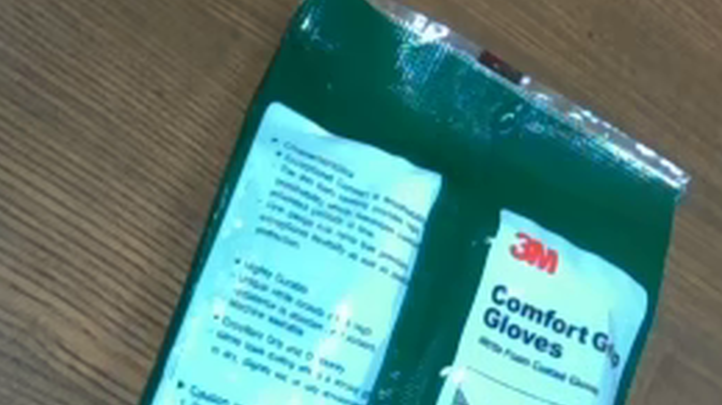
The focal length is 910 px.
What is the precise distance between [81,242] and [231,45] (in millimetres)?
67

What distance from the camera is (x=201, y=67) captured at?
0.246m

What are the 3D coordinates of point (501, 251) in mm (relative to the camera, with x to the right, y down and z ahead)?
(39, 14, 250)

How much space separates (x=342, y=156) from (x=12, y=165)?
8.4 centimetres

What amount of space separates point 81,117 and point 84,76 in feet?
0.036

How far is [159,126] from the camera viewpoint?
0.238 meters

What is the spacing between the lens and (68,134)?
229 mm

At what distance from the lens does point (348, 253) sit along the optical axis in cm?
23.5

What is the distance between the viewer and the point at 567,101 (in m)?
0.285

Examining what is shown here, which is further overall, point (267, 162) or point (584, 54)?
point (584, 54)

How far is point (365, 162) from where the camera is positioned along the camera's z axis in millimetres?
247

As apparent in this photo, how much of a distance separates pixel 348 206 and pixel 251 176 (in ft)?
0.087

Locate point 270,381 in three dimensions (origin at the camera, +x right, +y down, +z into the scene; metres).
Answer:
(-0.022, 0.045, 0.222)

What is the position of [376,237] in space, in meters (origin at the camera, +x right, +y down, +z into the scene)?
(0.004, 0.009, 0.239)

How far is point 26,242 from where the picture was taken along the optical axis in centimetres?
22.0

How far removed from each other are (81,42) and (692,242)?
0.198m

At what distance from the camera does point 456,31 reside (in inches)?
10.65

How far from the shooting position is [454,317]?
0.240 m

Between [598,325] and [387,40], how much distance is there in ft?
0.335
